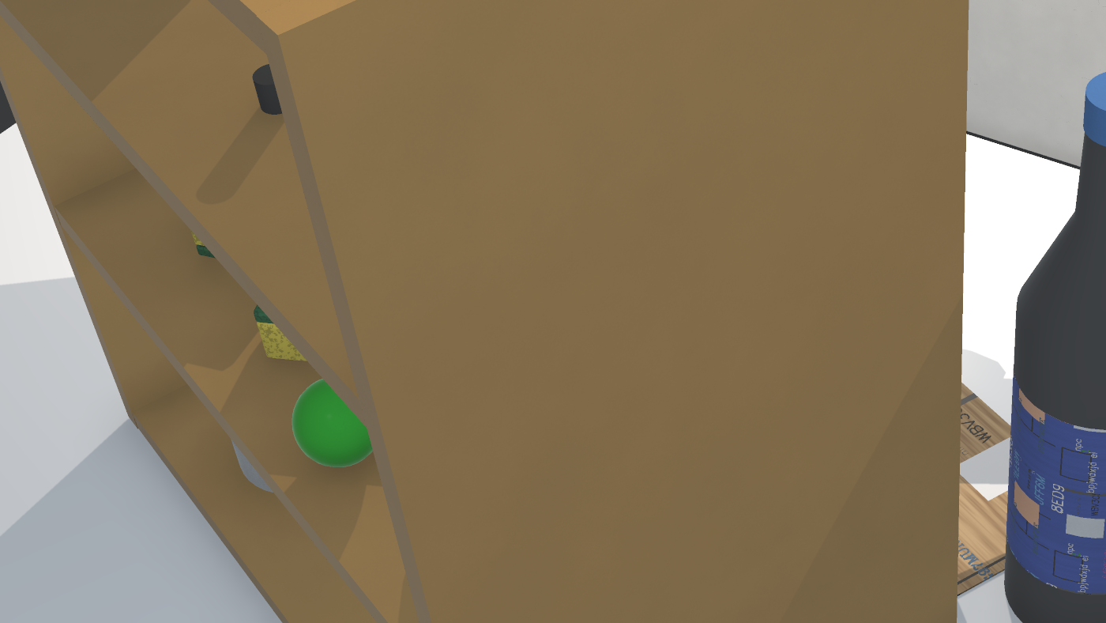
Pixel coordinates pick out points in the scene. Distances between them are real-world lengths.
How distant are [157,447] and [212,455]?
0.120ft

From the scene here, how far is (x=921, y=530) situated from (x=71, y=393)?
54.7cm

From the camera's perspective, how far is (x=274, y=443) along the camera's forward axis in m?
0.86

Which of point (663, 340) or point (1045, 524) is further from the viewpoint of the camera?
point (1045, 524)

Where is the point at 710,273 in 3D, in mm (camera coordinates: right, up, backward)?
(57, 14, -695)

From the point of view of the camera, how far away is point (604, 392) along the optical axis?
696 mm

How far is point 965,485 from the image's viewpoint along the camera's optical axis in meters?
1.01

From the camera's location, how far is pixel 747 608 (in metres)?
0.82

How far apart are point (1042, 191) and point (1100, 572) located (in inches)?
14.17

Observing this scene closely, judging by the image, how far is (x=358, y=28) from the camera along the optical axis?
55.3cm

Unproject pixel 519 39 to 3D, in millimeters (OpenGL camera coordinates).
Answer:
(-10, 83, -588)

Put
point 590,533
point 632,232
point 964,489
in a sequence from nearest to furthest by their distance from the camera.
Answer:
point 632,232 → point 590,533 → point 964,489

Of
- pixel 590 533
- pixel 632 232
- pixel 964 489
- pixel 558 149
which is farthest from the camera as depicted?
pixel 964 489

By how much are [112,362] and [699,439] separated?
1.536 feet

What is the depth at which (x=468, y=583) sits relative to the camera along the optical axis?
70.8cm

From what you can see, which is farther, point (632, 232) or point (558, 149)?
point (632, 232)

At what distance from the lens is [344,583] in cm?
100.1

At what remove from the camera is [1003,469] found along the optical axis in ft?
3.35

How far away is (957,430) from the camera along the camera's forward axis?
2.761 ft

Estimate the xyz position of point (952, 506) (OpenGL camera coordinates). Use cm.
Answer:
(18.1, -8.8, -87.2)

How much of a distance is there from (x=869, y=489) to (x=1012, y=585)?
15.5 cm

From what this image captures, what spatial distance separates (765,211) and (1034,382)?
0.21 meters
